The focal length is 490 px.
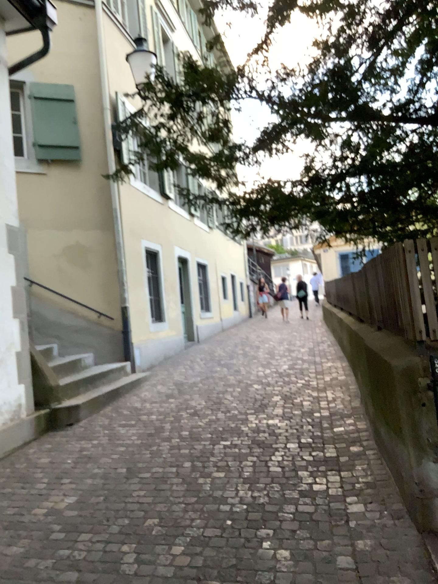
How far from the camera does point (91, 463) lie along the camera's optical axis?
3982mm

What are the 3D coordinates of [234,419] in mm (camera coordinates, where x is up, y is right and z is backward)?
(-1346, 170, -4906)

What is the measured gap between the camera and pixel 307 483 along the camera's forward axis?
10.9ft

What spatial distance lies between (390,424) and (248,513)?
40.0 inches

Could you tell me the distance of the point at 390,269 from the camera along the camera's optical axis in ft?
9.82

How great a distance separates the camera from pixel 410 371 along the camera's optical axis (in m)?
2.68

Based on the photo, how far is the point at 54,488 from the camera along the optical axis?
3.55 meters

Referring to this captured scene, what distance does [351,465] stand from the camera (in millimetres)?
3529

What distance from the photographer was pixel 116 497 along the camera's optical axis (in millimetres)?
3346

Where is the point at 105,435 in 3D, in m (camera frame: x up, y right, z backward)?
(-1.42, -1.07, -4.62)

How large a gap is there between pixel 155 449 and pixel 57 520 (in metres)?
1.21

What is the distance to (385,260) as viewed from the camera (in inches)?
117

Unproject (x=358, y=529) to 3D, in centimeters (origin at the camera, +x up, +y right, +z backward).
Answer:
(-134, 77, -269)

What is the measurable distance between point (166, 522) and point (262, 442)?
4.68 ft

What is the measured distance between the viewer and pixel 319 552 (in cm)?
254
